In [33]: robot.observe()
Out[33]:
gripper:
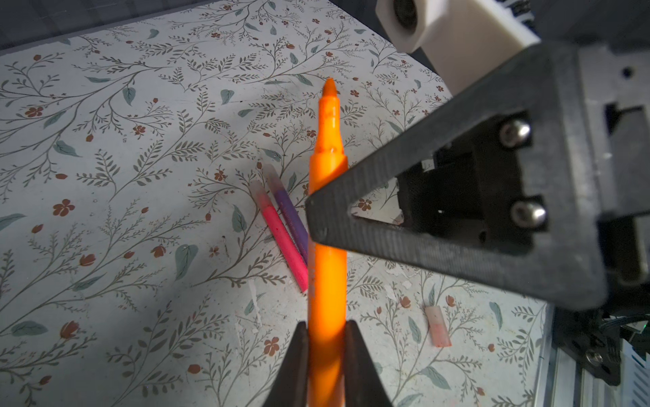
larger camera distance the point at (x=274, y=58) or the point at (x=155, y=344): The point at (x=274, y=58).
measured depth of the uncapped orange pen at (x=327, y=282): 8.4 cm.
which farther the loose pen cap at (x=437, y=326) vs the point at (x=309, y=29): The point at (x=309, y=29).
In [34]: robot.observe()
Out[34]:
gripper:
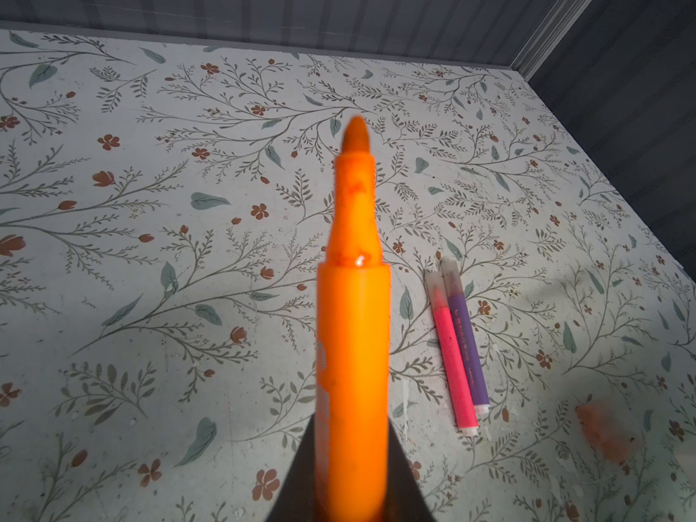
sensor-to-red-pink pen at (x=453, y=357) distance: 25.5 cm.
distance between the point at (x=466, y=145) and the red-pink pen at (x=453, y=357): 30.6 cm.
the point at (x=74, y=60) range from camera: 28.9 cm.
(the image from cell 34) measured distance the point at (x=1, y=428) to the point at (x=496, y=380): 34.9 cm.
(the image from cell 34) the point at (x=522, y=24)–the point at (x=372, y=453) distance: 77.7 cm.
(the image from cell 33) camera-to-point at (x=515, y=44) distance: 7.9 cm.
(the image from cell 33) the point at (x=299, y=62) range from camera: 40.5 cm.
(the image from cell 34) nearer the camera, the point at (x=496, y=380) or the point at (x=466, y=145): The point at (x=496, y=380).
